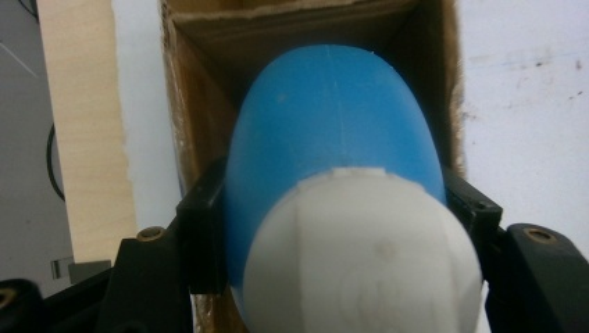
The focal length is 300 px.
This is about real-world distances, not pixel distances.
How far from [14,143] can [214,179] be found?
4.341ft

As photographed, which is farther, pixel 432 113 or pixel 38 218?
pixel 38 218

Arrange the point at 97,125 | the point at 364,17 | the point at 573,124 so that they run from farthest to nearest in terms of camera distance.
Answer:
the point at 97,125 > the point at 573,124 > the point at 364,17

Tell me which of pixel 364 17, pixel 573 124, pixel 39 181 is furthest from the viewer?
pixel 39 181

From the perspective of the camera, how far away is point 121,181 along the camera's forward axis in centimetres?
29.7

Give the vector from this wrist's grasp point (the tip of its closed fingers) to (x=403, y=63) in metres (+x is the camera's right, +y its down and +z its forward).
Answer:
(0.039, -0.054, 0.020)

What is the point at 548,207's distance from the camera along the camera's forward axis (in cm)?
25.6

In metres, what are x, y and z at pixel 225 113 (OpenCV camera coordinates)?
(-0.036, -0.028, 0.159)

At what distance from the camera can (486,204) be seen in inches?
2.93

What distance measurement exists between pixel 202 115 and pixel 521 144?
267 mm

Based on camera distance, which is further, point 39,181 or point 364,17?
point 39,181

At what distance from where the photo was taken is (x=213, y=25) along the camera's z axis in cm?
10.8

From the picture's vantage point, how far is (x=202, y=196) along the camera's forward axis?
79 millimetres

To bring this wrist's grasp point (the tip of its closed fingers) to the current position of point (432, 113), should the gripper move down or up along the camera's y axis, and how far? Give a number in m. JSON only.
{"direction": "up", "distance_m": 0.028}

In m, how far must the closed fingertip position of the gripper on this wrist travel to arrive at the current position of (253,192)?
0.04

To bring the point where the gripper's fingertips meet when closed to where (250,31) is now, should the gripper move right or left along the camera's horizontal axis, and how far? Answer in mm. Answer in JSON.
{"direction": "left", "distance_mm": 25}

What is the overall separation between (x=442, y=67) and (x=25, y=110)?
133.7cm

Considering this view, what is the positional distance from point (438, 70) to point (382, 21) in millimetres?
32

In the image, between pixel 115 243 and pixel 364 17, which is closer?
pixel 364 17

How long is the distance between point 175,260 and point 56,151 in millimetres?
1236

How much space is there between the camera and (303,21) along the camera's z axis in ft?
0.30

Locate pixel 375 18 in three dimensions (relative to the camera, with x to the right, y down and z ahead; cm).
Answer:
(3.1, -5.7, 11.6)

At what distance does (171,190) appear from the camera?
0.28 m

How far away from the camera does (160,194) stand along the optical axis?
0.939ft

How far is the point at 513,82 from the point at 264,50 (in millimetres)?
233

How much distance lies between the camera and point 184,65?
4.43 inches

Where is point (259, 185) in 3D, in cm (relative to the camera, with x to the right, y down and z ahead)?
(-0.9, 0.4, 7.3)
